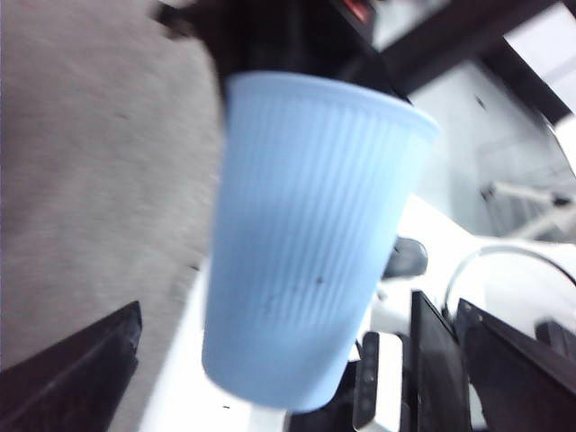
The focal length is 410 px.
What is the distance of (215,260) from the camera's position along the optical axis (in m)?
0.155

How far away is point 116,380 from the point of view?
0.322ft

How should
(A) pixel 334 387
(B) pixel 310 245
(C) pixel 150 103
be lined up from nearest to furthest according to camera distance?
1. (B) pixel 310 245
2. (A) pixel 334 387
3. (C) pixel 150 103

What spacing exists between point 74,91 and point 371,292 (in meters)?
0.349

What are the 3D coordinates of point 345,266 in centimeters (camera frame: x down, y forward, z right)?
(1.8, 14.0, 1.6)

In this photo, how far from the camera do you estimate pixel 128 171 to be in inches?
14.60

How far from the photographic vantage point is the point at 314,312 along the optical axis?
14.4 centimetres

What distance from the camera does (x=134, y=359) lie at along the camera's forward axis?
0.109 metres

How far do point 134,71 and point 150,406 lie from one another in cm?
32.0

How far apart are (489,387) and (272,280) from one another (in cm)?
7.2

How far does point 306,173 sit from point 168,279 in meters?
0.257

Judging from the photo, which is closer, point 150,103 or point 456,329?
point 456,329

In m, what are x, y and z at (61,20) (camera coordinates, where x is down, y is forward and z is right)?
(-0.190, 0.398, -0.231)

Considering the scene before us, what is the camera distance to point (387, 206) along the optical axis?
0.455ft

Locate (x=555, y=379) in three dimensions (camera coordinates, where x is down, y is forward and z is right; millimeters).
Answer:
(33, 82, 51)

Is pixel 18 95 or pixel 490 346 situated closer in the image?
pixel 490 346

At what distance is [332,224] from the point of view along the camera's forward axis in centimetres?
13.4

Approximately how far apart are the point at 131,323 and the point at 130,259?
0.249 meters

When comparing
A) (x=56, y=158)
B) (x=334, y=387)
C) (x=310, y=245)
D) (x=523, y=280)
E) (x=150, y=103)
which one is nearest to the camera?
(x=310, y=245)

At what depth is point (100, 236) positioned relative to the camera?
1.086 ft

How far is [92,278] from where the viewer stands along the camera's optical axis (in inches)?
12.35

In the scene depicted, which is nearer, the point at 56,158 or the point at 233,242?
the point at 233,242

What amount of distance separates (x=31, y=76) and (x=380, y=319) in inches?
16.92
